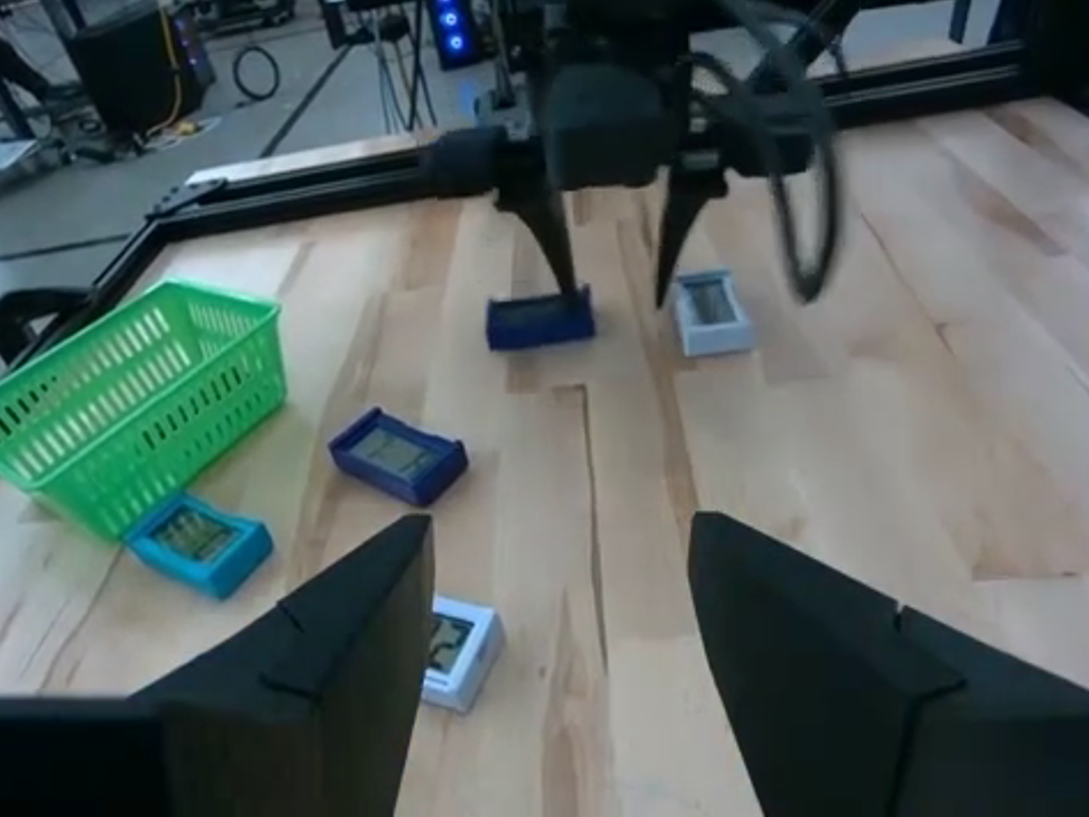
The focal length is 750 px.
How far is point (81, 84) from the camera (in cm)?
368.7
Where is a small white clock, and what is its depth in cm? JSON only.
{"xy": [470, 631], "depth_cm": 26.8}
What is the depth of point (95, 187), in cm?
366.3
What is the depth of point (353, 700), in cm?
6.6
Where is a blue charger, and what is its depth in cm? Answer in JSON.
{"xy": [208, 548], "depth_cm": 33.2}
